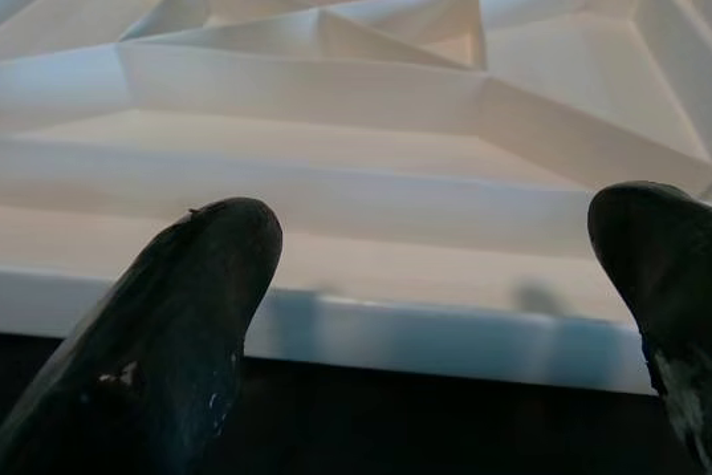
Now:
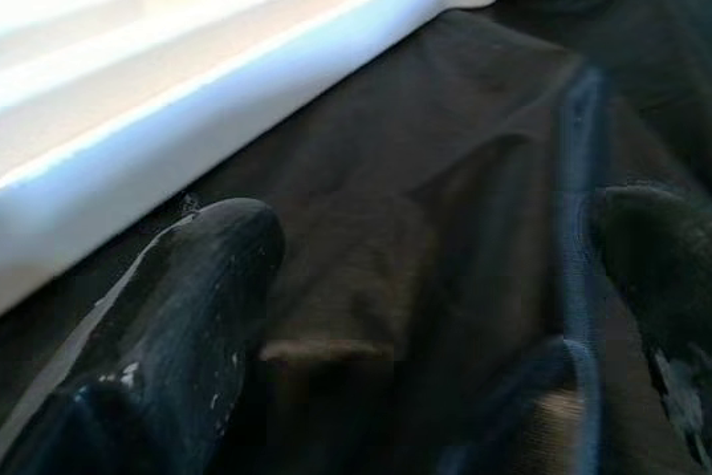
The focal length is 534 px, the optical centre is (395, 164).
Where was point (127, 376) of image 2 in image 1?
on the gripper
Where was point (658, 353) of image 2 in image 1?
on the gripper
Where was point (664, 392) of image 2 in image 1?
on the gripper
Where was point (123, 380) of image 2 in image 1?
on the gripper
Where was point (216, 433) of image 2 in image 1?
on the gripper
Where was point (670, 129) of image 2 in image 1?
out of view
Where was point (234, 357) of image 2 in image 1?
on the gripper
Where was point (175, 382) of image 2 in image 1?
on the gripper
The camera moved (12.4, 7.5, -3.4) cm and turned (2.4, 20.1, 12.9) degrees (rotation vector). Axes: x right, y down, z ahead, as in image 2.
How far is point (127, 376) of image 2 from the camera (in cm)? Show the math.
In image 1: it moves with the camera, so can't triangulate
Depth ≈ 5.5 cm
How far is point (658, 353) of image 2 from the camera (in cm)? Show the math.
In image 1: it moves with the camera, so can't triangulate
Depth ≈ 7.8 cm
